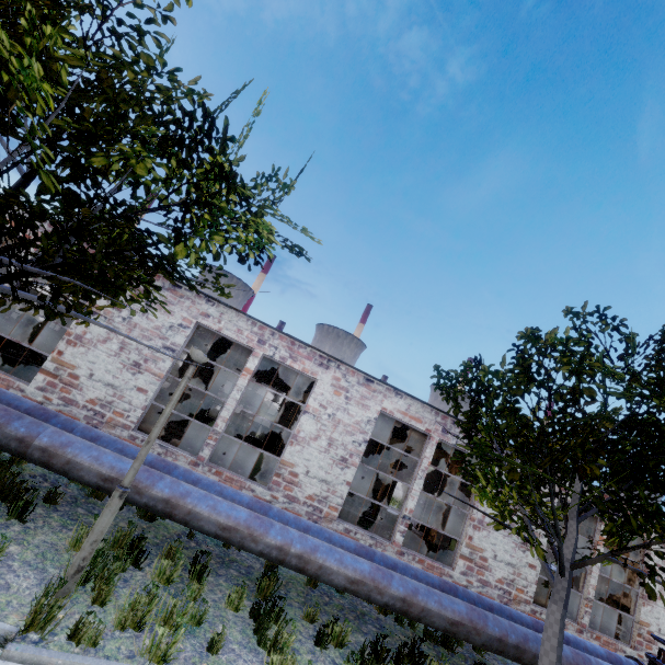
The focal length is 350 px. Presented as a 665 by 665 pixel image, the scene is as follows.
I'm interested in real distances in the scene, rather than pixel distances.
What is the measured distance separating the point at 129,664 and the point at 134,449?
3.67 metres

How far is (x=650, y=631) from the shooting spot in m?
10.4

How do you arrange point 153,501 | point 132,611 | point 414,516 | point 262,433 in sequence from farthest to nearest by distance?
point 262,433, point 414,516, point 153,501, point 132,611

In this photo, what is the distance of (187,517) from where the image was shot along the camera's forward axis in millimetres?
5707

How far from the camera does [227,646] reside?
4.66 meters

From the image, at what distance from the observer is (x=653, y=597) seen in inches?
181

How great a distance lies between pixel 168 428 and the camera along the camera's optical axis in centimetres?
1726

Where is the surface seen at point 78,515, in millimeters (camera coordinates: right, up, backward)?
(-4457, -3222, -6208)

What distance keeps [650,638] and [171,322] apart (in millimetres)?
16904

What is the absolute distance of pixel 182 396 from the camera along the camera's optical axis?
17.5m

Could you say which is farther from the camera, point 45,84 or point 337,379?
point 337,379

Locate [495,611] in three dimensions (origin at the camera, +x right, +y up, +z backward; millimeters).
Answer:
(3509, -6005, -7406)

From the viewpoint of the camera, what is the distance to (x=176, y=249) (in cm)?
468

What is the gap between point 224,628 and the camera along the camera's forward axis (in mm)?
4592

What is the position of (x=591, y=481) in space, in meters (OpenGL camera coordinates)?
(5.21, -3.01, -6.94)

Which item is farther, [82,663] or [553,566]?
[553,566]

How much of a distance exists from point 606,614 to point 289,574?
26539 mm

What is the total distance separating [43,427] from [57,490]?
6.28 feet

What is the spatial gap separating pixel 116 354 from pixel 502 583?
484 inches

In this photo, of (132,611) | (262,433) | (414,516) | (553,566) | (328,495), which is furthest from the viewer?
(553,566)

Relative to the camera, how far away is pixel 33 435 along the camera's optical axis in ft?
18.2

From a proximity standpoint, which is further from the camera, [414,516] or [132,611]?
[414,516]

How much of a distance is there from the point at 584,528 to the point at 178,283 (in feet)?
58.0
